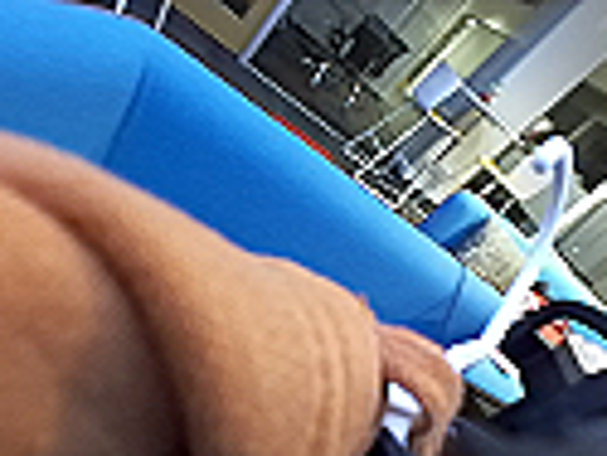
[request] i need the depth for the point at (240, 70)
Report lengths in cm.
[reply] 328.7 cm
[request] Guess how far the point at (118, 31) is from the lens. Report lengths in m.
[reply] 0.613 m
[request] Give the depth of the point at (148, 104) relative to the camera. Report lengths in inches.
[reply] 27.0 in
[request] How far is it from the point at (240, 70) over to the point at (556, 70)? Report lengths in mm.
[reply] 2440 mm
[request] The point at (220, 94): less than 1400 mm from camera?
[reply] Yes
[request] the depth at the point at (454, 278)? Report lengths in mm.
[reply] 913 mm
